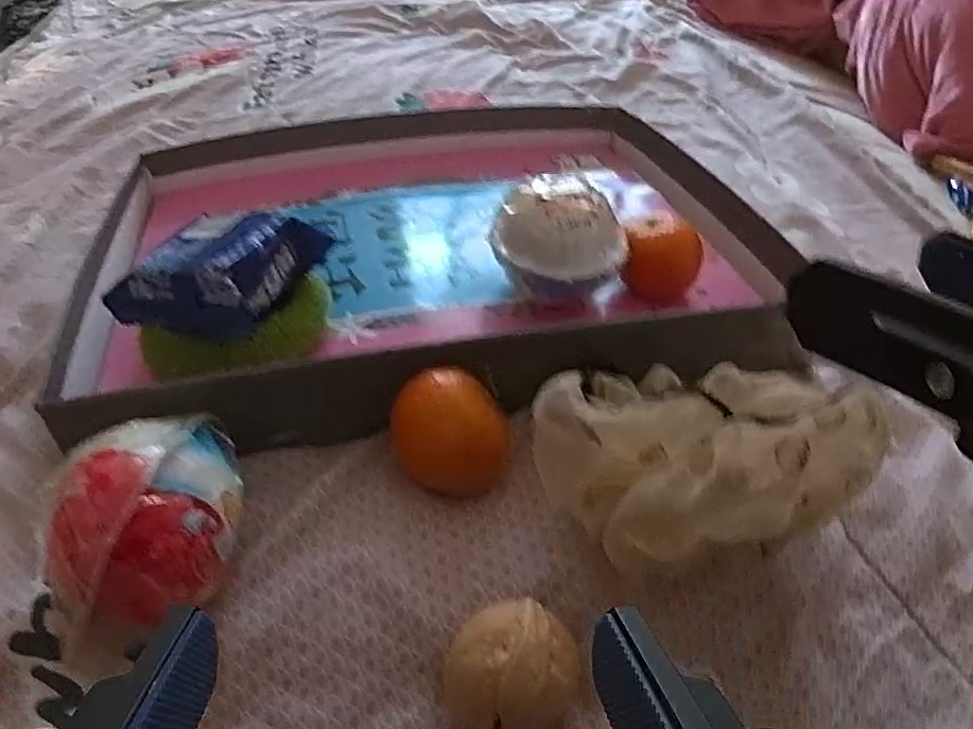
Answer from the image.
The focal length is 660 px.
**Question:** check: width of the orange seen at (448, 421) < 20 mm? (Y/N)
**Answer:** N

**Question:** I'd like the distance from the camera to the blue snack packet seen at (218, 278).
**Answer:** 205 mm

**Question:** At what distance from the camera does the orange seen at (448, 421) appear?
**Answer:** 187 mm

